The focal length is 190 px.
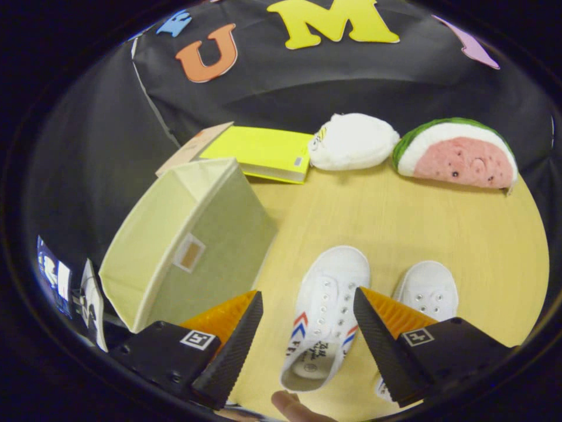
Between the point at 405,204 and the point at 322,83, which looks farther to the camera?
the point at 322,83

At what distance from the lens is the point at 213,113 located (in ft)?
2.126

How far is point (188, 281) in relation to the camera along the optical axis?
176 mm

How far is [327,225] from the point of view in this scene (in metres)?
0.319

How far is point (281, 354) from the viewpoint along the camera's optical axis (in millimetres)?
185

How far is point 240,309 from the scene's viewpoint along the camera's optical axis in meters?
0.109

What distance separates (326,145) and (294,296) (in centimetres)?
31.3

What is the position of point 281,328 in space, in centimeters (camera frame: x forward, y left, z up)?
(21.8, 0.7, -19.0)

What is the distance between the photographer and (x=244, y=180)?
0.258 meters

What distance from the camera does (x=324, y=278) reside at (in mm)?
210

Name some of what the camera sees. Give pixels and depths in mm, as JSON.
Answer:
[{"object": "watermelon-slice plush", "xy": [457, 153], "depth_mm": 208}, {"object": "white plush toy", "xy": [352, 142], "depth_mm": 315}, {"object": "wooden table", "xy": [407, 223], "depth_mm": 266}, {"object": "pale yellow-green fabric storage box", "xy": [185, 246], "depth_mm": 173}]

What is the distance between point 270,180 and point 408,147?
0.318 metres

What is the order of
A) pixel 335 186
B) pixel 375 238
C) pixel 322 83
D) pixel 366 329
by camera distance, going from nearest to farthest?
pixel 366 329 < pixel 375 238 < pixel 335 186 < pixel 322 83

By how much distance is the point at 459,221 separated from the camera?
0.726 feet

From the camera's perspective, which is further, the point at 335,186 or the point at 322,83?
the point at 322,83

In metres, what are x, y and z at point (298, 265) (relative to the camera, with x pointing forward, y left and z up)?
(0.286, -0.027, -0.099)

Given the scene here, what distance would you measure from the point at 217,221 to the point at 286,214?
0.172 metres

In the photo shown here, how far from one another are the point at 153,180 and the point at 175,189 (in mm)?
678
